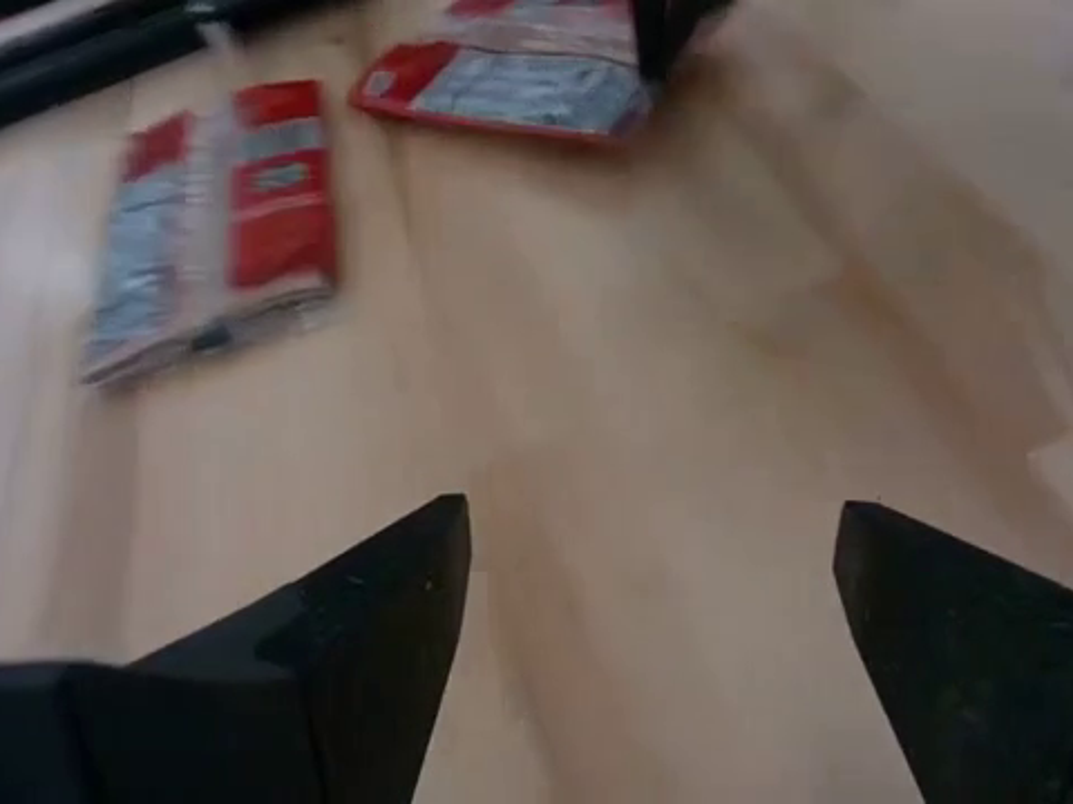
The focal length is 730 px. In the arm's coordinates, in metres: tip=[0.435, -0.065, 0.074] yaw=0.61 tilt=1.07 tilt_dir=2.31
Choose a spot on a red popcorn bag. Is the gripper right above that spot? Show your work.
Red popcorn bag: pixel (220, 257)
Spot straight below the gripper: (725, 697)
Offset right in the picture ≈ -0.176 m
Offset up in the picture ≈ 0.174 m
Picture right, in the arm's axes = (cos(yaw), sin(yaw)) = (cos(0.61), sin(0.61)) = (0.820, 0.573)
Picture up, in the arm's axes = (-sin(yaw), cos(yaw)) = (-0.573, 0.820)
Move = offset right × picture right + offset up × picture up = -0.176 × (0.820, 0.573) + 0.174 × (-0.573, 0.820) = (-0.244, 0.042) m
Target = tip + move = (0.435, -0.065) + (-0.244, 0.042) = (0.191, -0.023) m
Distance to move = √((-0.244)² + 0.042²) = 0.248 m
Lined up (within 0.02 m)? 0.248 ≥ 0.02, so no
